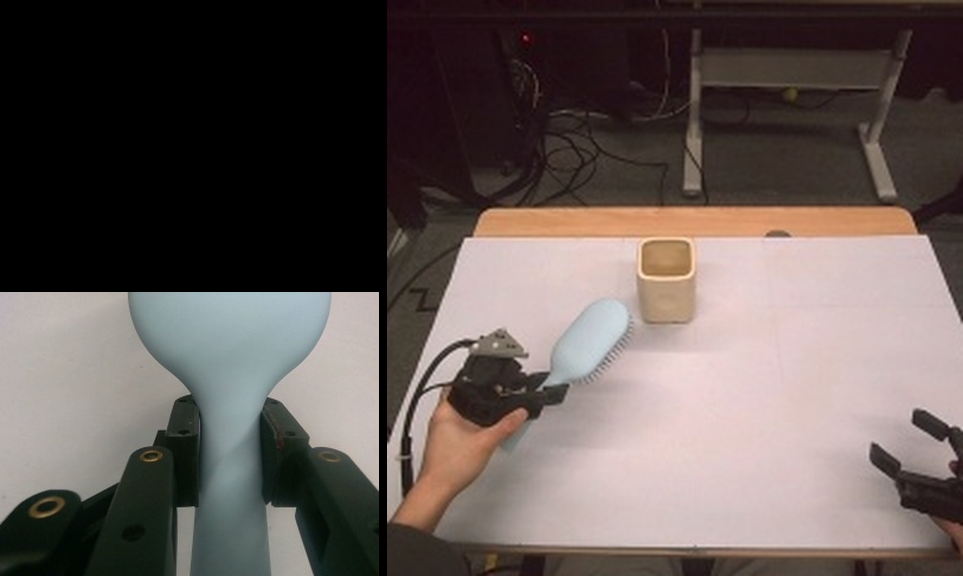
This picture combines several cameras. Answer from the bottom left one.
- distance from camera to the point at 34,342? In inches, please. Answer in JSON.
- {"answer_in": 7.7}
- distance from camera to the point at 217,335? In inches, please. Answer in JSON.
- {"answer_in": 3.2}
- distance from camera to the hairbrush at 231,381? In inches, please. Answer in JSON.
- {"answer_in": 3.4}
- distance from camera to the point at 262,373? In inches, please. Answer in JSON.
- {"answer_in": 3.3}
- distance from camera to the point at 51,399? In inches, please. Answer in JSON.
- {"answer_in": 7.1}
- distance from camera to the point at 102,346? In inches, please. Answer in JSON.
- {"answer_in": 7.8}
